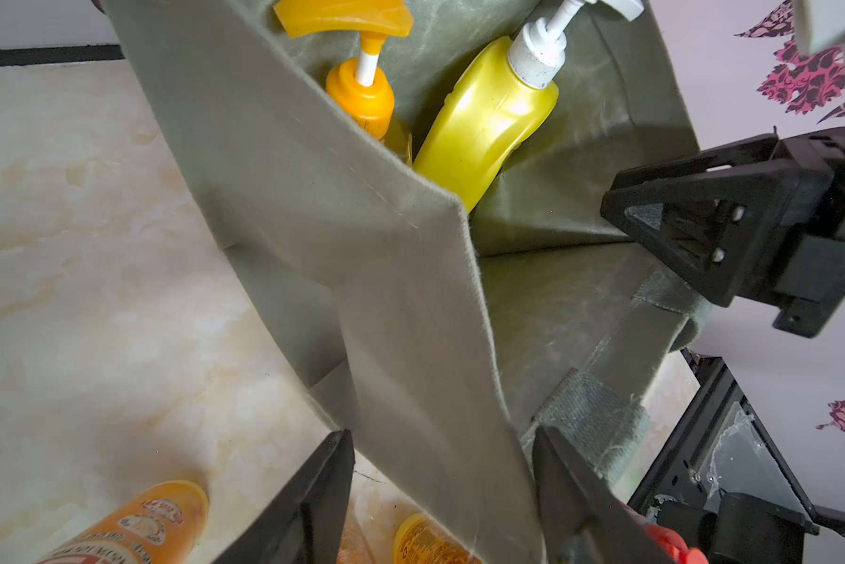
What move, in cm along the camera axes (x right, y down, z forward), would bring the gripper's fingertips exactly to the white pump?
(6.2, -18.3, 10.5)
camera frame (x right, y down, z forward): where is the big yellow bottle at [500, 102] relative to the fingertip point, in cm?
(4.3, -16.4, 13.1)
